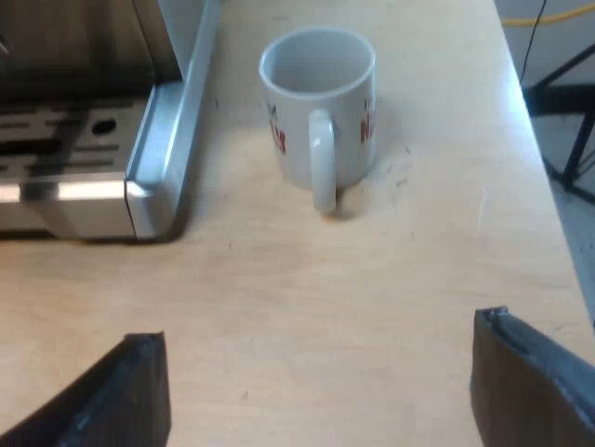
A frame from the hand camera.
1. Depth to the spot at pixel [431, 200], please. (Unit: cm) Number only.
43.2
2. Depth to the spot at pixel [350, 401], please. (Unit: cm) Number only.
33.8
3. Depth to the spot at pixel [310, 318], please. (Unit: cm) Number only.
37.7
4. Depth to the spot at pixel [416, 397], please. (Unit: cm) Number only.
33.6
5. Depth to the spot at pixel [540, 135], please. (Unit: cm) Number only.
163.5
